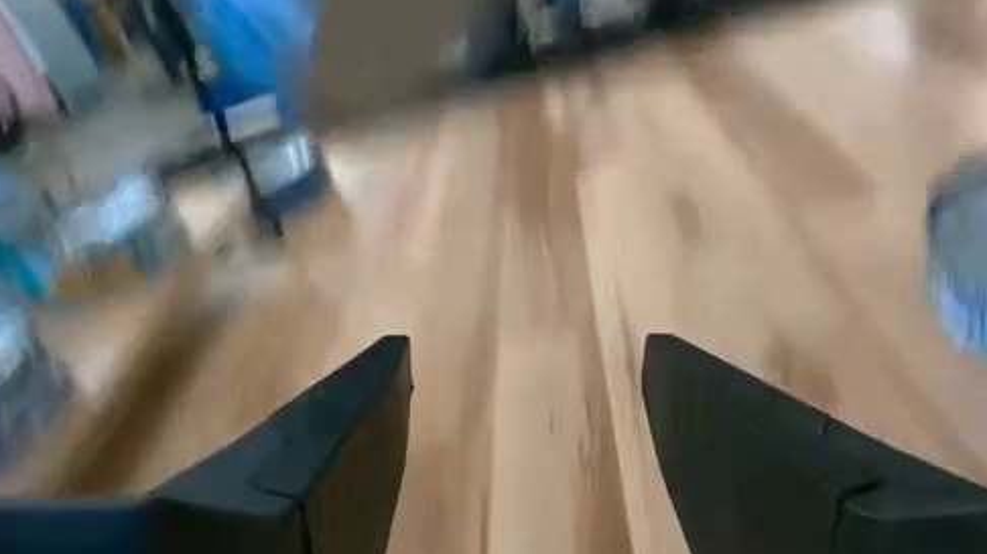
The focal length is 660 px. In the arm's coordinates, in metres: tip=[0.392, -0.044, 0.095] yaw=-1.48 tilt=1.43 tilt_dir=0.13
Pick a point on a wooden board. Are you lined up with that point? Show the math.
Wooden board: pixel (671, 187)
Where the gripper would land, going straight down: below the image
Offset right in the image: about 0.069 m
Offset up in the image: about 0.241 m
Image right, in the arm's axes = (cos(yaw), sin(yaw)) = (cos(-1.48), sin(-1.48)) = (0.091, -0.996)
Image up, in the arm's axes = (-sin(yaw), cos(yaw)) = (0.996, 0.091)
Move = offset right * image right + offset up * image up = 0.069 * (0.091, -0.996) + 0.241 * (0.996, 0.091) = (0.246, -0.047) m
Target = tip + move = (0.392, -0.044) + (0.246, -0.047) = (0.638, -0.091) m
Distance to move = sqrt(0.246^2 + (-0.047)^2) = 0.250 m
Lined up (within 0.02 m)? 0.250 >= 0.02, so no
